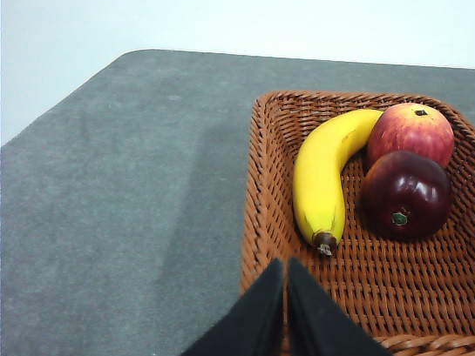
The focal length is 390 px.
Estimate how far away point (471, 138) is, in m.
0.33
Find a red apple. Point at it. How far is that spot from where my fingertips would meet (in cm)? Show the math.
Where the fingertips would meet: pixel (288, 269), depth ≈ 12.3 cm
Red apple: pixel (411, 126), depth ≈ 31.6 cm
Ahead = object depth - fingertip depth = 31.6 - 12.3 = 19.3 cm
Right of the fingertips ≈ 10.0 cm
Down from the fingertips ≈ -6.8 cm
Straight-line distance = √(ahead² + right² + down²) = √(19.3² + 10.0² + (-6.8)²) = 22.8 cm
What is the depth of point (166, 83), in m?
0.56
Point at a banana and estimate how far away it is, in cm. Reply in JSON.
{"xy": [326, 150], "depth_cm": 31.9}
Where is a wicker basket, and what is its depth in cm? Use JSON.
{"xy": [459, 300], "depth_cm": 25.2}
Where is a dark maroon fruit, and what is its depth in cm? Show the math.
Pixel: (405, 198)
Edges: (361, 195), (450, 195)
Size in the image = 450 - 361 = 89 px
Real size ≈ 6.1 cm
Depth = focal length × real size / size in the image = 390 × 6.1 / 89 = 26.7 cm
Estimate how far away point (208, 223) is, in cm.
31.2
